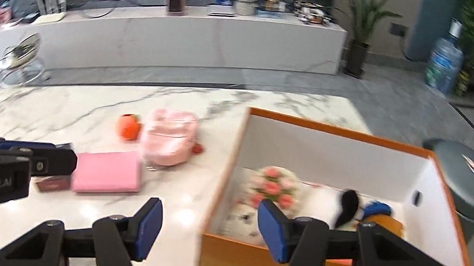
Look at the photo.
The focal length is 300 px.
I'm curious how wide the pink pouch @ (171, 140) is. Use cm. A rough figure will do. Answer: approximately 9 centimeters
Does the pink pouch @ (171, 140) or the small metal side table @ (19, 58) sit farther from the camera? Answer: the small metal side table
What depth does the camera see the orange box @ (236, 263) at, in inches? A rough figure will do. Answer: approximately 10 inches
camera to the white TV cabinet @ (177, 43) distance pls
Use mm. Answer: approximately 1575 millimeters
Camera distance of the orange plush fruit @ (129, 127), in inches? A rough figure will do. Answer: approximately 19 inches
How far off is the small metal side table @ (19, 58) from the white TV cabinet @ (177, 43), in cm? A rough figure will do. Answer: approximately 89 centimeters
